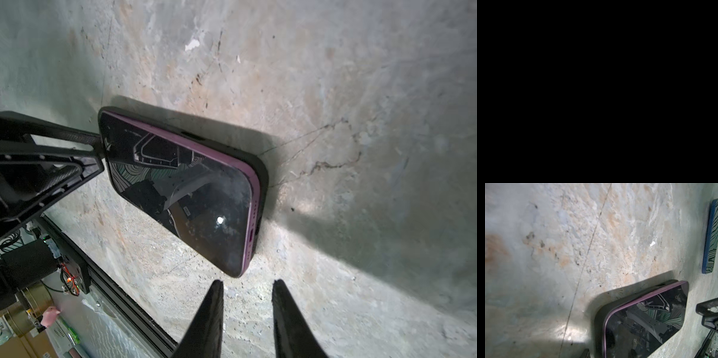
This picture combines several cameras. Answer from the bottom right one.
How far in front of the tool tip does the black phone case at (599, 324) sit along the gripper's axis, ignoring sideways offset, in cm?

0.9

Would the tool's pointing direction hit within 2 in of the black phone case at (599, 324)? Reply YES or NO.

YES

